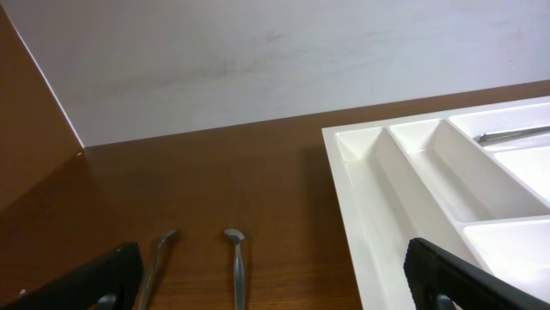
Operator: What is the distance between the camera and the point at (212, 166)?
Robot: 48.7 cm
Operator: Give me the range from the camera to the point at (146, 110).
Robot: 62.3 cm
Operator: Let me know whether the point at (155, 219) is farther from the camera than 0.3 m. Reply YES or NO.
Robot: YES
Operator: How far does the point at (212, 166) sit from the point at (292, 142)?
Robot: 14.9 cm
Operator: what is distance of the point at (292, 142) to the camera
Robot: 51.1 cm
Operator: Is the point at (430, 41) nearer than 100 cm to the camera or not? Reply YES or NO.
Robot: YES
